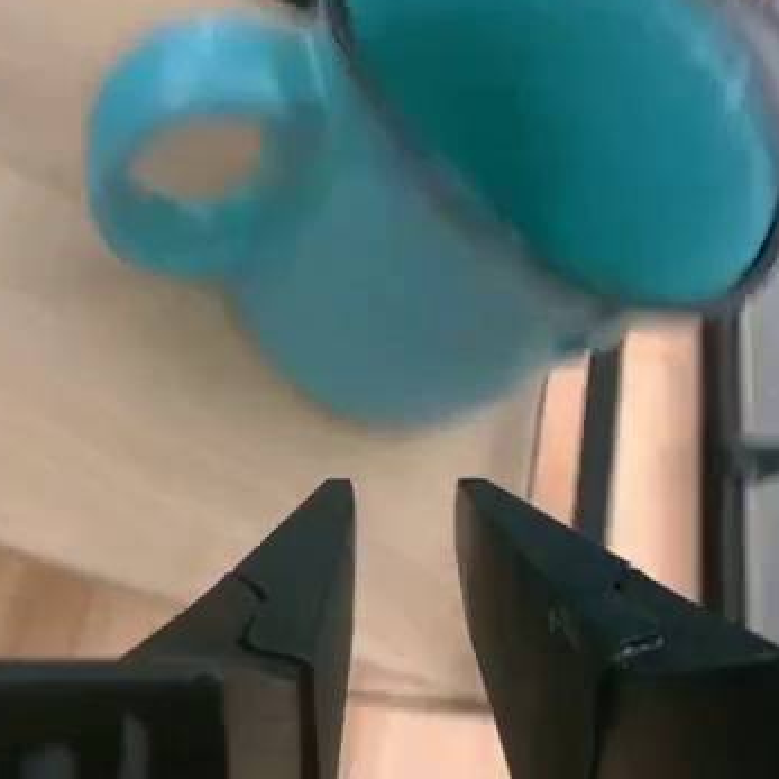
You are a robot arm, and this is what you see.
**Question:** What's the sideways correction so the jaws line up with the handle near (214, 68)? Reply in plain English.
**Answer:** In the left-right direction, the handle near (214, 68) is displaced from the claw by 3.3 cm to the left.

**Question:** How far left/right, up/down and in/out from the fingertips is the blue mug near (515, 187)? Reply in plain English.
**Answer:** The fingertips will meet the blue mug near (515, 187) after a gripper-frame move of 3.6 cm to the right, 3.6 cm up and 9.7 cm forward.

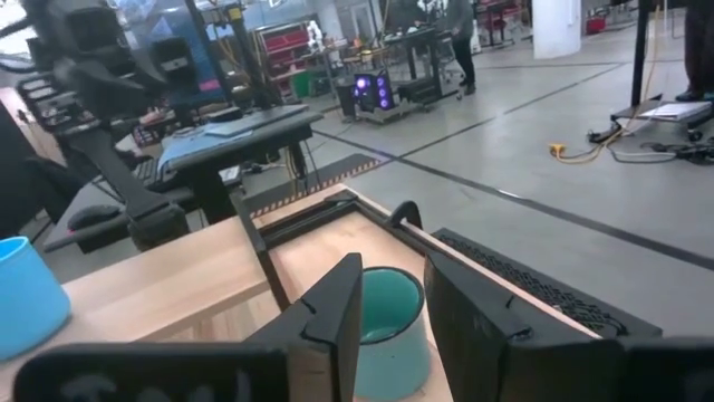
**Question:** What's the sideways correction so the jaws line up with the blue mug near (34, 296)? Reply in plain English.
**Answer:** In the left-right direction, the blue mug near (34, 296) is displaced from the claw by 31.0 cm to the left.

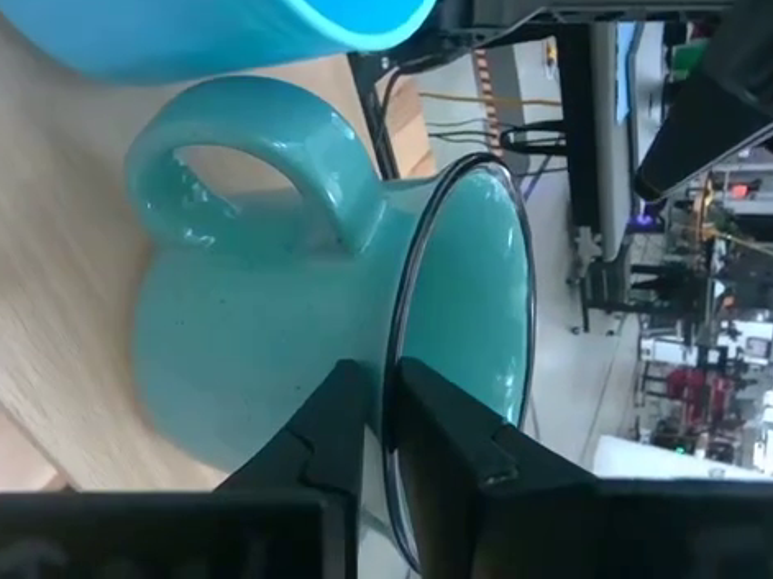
**Question:** What's the sideways correction so the jaws line up with the blue mug near (130, 35)? Reply in plain English.
**Answer:** In the left-right direction, the blue mug near (130, 35) is displaced from the claw by 5.1 cm to the left.

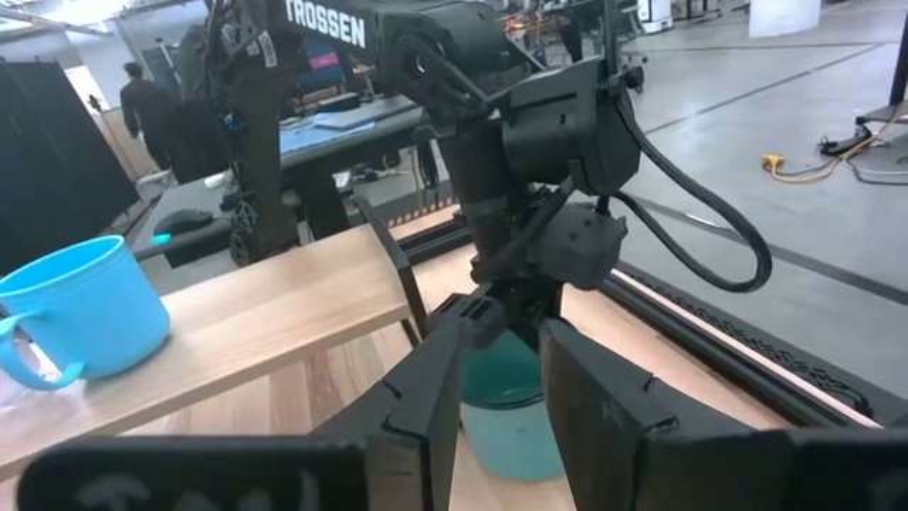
**Question:** What's the sideways correction so the jaws line up with the blue mug near (80, 298)? Reply in plain English.
**Answer:** In the left-right direction, the blue mug near (80, 298) is displaced from the claw by 27.7 cm to the left.

